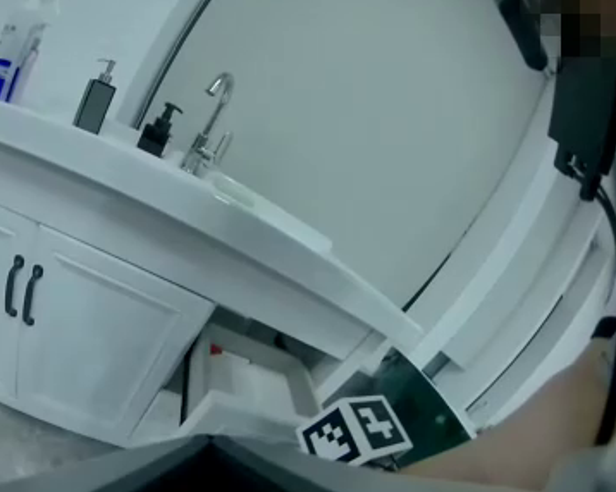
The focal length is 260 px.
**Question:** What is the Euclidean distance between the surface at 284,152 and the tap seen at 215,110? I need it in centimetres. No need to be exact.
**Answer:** 39

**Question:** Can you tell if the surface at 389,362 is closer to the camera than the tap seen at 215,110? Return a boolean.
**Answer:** False

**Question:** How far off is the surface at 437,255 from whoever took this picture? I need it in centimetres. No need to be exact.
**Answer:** 146

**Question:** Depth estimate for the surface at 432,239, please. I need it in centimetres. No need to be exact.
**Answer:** 141

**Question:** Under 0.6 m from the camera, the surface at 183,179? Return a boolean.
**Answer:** True

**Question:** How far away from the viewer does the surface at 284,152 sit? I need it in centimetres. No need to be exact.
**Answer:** 100

